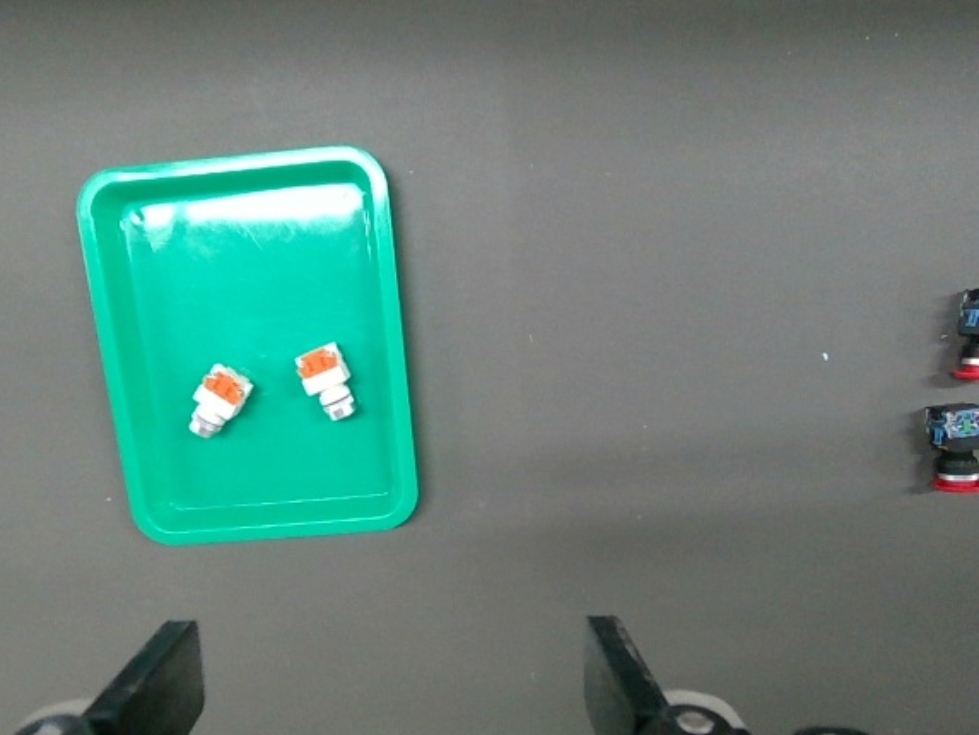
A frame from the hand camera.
### How wide must the gripper open to fit around the green tray in metres?
Maybe 0.266 m.

### How far back from the lens is the green tray in metres?
About 0.585 m.

